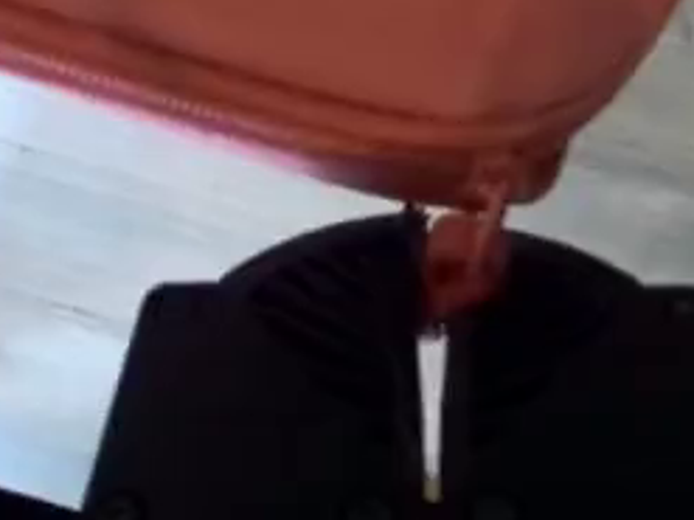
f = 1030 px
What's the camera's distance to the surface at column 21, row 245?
32.6 cm
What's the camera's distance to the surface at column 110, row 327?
34.4 cm
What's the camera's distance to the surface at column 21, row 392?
37.8 cm
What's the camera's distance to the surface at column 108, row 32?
14.4 cm
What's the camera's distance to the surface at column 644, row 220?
26.9 cm
